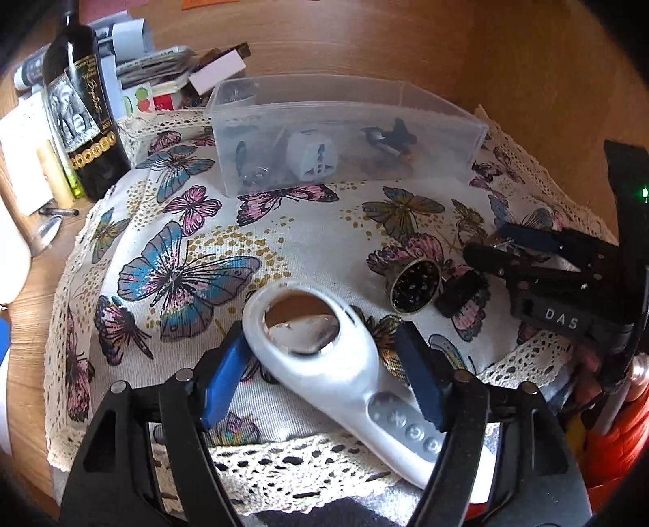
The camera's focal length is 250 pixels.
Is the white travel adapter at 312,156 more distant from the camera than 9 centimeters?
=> yes
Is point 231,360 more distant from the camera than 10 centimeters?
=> no
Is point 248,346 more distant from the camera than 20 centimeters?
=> no
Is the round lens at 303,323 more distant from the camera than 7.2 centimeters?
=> yes
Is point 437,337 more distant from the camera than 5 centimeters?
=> yes
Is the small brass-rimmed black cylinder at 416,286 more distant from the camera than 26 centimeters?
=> no
